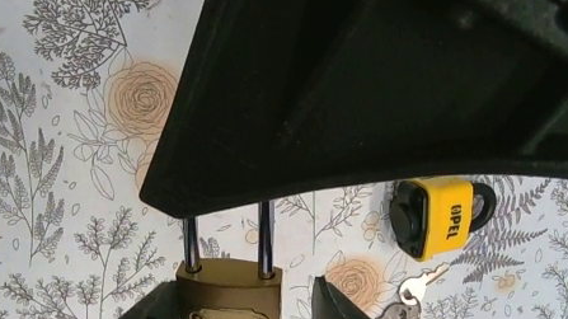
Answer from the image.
Give me the side offset to the silver key @ (412,287), measured from the fingertips. Roughly is fine.

Looks like 11 cm right.

Give the along-axis distance from the fingertip plane to the silver key @ (412,287). Roughly is fine.

10 cm in the pointing direction.

Checking: how far is the padlock @ (229,298) from my camera right now? Roughly is fine.

Roughly 14 cm.

